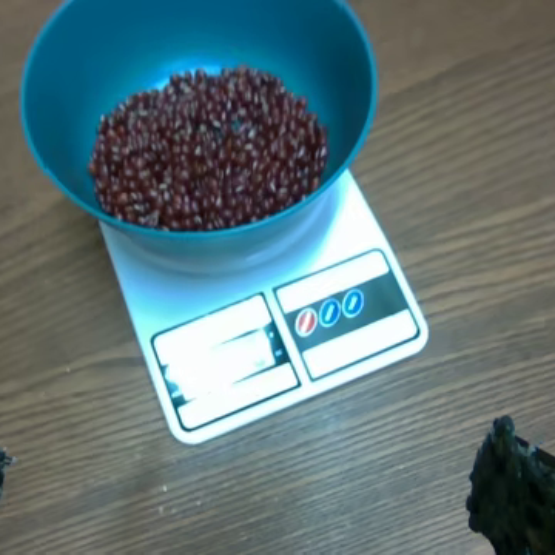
Q: What left-right and up-down translation of the end effector aligns it with the blue bowl located at x=198, y=70, leaving depth alone?
a. 3 centimetres to the right, then 5 centimetres up
b. 3 centimetres to the left, then 5 centimetres up
c. 3 centimetres to the left, then 5 centimetres down
d. 3 centimetres to the right, then 5 centimetres down
A: b
Q: distance gripper fingertips→the white scale located at x=275, y=347?
a. 11 centimetres
b. 18 centimetres
c. 7 centimetres
d. 30 centimetres
A: b
Q: Determine if the end effector, advanced 60 centimetres along its pointing direction, would still be short of the blue bowl located at x=198, y=70.
a. Yes
b. No
A: b
